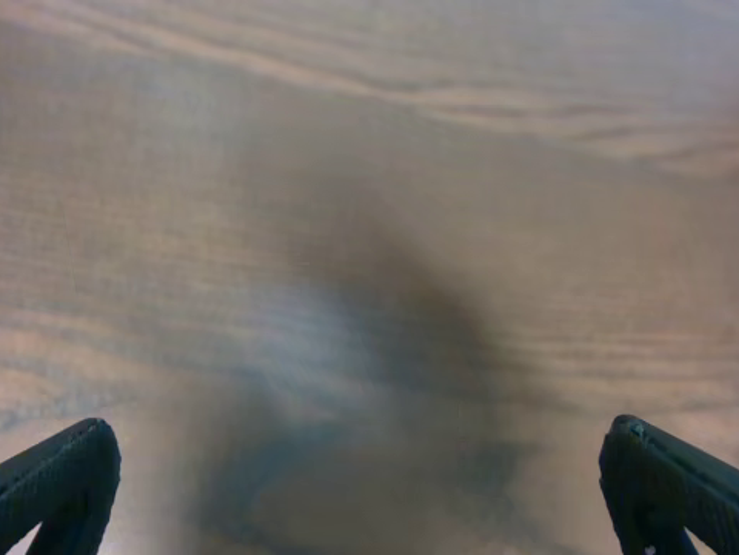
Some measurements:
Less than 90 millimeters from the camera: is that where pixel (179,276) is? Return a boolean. false
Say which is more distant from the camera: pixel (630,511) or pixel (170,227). pixel (170,227)
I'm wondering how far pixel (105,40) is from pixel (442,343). 236 millimeters
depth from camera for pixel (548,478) 200 millimeters
